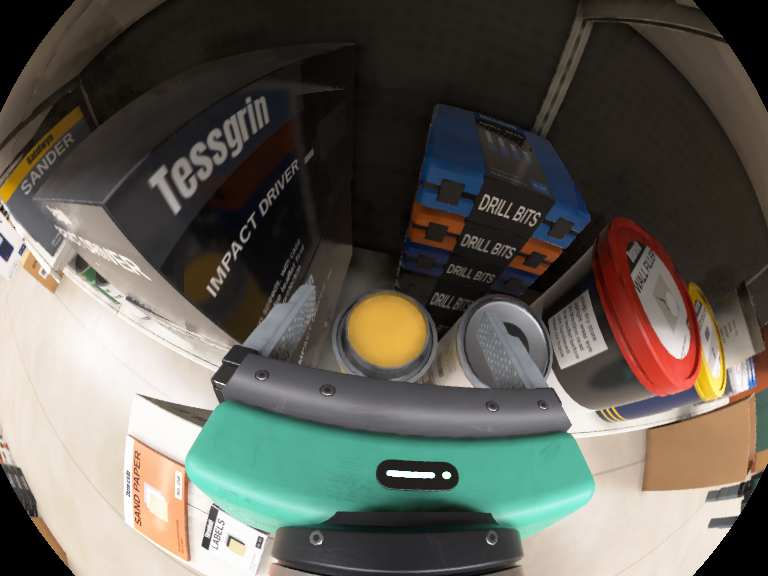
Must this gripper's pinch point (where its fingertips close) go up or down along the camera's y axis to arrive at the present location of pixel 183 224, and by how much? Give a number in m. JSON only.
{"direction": "up", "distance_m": 0.052}

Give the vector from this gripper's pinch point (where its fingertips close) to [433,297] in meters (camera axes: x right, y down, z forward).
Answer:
(0.073, 0.000, 0.256)

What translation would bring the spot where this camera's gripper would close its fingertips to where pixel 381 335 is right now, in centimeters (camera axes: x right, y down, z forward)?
(-1.3, 3.5, 10.5)

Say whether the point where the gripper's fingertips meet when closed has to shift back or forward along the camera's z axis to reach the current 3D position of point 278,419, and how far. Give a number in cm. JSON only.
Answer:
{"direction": "back", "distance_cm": 10.9}

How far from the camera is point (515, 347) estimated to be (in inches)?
4.80

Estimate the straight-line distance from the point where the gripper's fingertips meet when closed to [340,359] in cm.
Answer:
13.9

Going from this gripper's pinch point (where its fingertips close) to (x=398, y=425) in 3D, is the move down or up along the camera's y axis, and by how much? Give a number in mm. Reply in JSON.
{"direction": "down", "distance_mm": 20}

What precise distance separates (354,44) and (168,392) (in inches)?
39.46

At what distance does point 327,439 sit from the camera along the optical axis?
5.2cm

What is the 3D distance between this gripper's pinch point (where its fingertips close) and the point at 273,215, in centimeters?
14.9

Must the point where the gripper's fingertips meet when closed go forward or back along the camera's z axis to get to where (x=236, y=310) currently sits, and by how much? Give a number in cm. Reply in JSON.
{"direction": "forward", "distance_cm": 2.5}

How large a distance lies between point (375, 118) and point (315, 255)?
0.26 metres

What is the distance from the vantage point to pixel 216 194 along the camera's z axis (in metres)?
0.13

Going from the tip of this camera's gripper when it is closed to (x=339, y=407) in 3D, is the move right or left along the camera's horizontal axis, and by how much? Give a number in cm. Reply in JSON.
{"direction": "left", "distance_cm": 2.2}

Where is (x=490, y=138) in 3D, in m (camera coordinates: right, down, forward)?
(0.133, -0.186, 0.260)

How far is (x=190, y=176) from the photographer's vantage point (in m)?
0.10

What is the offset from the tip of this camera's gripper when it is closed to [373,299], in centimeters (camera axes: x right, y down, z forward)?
(-2.2, -0.3, 12.6)

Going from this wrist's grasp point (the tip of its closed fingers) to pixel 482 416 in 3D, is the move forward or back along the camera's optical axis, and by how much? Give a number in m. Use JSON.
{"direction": "back", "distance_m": 0.099}

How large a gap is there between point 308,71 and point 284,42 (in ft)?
0.74

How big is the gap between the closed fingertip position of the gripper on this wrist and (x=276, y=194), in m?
0.16
